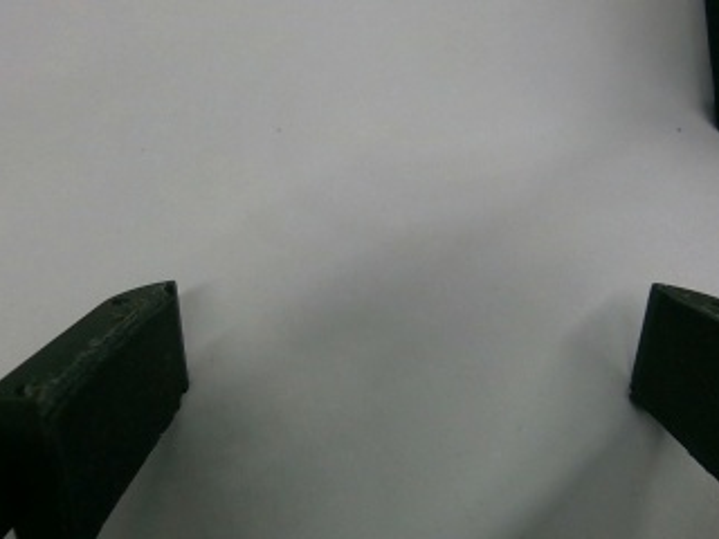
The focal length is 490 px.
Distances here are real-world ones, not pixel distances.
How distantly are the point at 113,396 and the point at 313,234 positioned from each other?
63mm

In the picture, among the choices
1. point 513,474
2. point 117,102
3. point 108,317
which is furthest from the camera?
point 117,102

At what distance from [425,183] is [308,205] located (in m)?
0.031

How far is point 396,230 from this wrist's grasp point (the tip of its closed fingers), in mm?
19

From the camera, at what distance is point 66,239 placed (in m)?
0.122

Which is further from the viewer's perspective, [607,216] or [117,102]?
[117,102]

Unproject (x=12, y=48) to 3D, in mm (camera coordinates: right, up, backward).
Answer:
(-109, 70, -154)

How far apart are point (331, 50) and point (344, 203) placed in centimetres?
5.6

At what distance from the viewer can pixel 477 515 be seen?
0.304 feet

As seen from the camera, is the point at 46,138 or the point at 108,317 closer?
the point at 108,317

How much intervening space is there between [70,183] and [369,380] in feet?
0.312

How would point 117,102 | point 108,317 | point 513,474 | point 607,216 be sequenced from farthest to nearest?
point 117,102, point 607,216, point 513,474, point 108,317

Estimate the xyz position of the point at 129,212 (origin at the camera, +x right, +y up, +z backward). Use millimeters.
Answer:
(-59, 15, -125)

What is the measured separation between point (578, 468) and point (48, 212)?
0.138 m

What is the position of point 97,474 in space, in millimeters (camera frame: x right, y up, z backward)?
(-35, -27, -65)

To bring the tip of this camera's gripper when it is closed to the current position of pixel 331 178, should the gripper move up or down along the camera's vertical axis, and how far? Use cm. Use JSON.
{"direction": "up", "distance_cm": 3.1}

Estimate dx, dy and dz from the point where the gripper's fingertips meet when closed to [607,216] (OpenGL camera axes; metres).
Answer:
(0.051, 0.021, -0.007)

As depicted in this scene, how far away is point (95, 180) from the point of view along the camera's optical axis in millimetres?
130

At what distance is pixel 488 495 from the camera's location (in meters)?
0.094

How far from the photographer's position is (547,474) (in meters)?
0.095

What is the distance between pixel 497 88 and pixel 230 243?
87 millimetres

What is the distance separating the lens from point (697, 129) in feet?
0.433

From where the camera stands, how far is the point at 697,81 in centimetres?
13.9

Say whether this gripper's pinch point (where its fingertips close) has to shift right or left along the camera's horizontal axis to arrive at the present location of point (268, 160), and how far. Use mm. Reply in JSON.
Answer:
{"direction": "left", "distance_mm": 36}

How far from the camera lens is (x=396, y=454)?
0.320 ft

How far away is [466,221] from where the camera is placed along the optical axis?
12.1 centimetres

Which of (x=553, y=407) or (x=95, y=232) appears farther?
(x=95, y=232)
